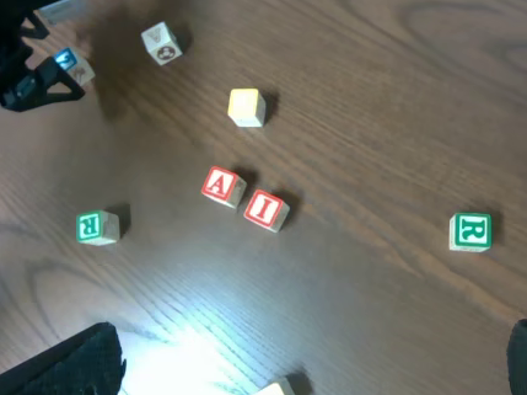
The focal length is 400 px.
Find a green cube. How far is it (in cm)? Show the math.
Location: (97, 227)
Opposite edges: (98, 211), (98, 245)
Size in pixels = 245 - 211 = 34 px
Physical size ~ 3.7 cm
Distance from the camera = focal length * physical size / size in pixels = 400 * 3.7 / 34 = 43.5 cm
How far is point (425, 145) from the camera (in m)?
0.399
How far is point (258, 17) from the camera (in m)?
0.470
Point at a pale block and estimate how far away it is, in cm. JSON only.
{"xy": [160, 42], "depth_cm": 45.1}
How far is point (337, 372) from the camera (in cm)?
36.8
